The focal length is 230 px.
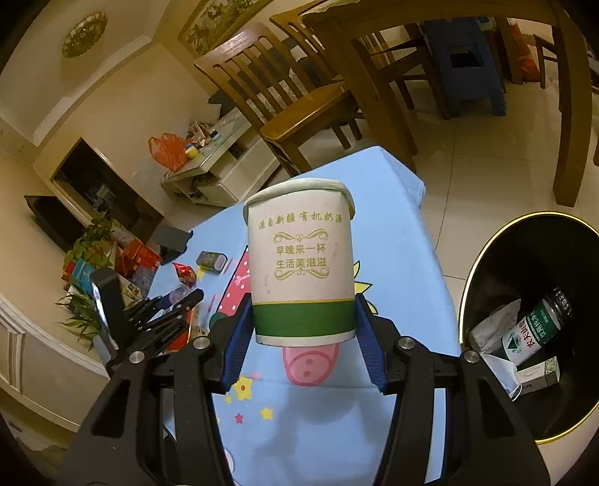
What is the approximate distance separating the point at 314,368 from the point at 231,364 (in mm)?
138

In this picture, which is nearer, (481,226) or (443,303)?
(443,303)

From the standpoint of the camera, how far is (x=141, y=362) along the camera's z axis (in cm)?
5.7

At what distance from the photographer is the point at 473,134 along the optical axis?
2.666 feet

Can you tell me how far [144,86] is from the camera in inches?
88.67

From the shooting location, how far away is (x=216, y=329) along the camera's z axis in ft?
0.28

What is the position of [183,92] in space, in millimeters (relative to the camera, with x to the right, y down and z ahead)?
(-1893, -2353, 2720)

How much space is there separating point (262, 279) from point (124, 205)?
4.20 m

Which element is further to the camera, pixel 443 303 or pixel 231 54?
pixel 231 54

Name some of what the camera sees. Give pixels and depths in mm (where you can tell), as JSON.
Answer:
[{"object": "white paper cup", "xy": [301, 261], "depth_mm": 97}, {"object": "green-labelled bottle", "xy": [535, 329]}]

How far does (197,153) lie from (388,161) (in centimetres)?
166.0

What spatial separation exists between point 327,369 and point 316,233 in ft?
0.46

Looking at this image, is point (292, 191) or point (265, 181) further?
point (265, 181)

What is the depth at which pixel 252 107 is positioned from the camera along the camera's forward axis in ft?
3.31

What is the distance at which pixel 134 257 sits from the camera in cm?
170.1

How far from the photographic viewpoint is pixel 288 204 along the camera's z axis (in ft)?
0.33

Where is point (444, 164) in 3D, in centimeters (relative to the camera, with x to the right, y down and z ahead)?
(62.1, -33.5, 83.4)

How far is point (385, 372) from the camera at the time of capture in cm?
6.4
